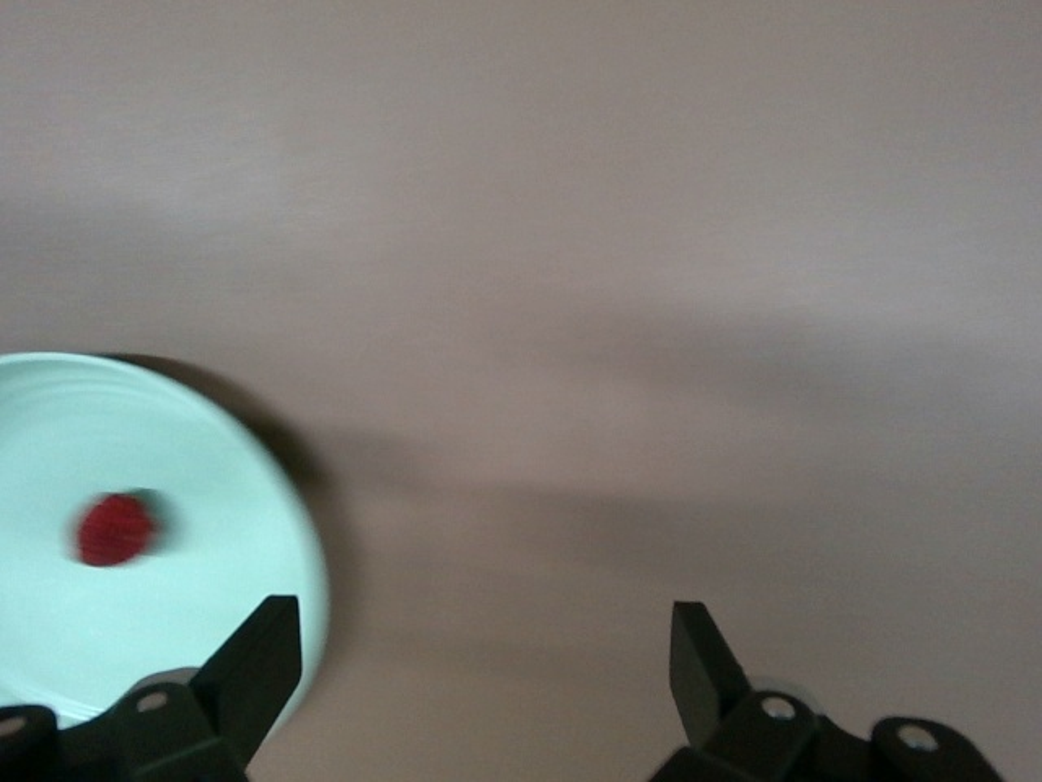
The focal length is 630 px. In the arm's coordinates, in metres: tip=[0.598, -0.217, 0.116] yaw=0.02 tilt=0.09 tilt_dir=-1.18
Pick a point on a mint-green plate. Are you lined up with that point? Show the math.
Mint-green plate: at (91, 427)
Where the gripper would land: (494, 492)
Error right in the picture: about -0.169 m
Error up in the picture: about 0.036 m
Picture right, in the arm's axes = (cos(yaw), sin(yaw)) = (cos(0.02), sin(0.02)) = (1.000, 0.020)
Picture up, in the arm's axes = (-sin(yaw), cos(yaw)) = (-0.020, 1.000)
Move = error right * picture right + error up * picture up = -0.169 * (1.000, 0.020) + 0.036 * (-0.020, 1.000) = (-0.170, 0.033) m
Target = tip + move = (0.598, -0.217) + (-0.170, 0.033) = (0.428, -0.184) m
Length of the move = sqrt((-0.170)^2 + 0.033^2) = 0.173 m
Lined up (within 0.02 m)? 0.173 >= 0.02, so no
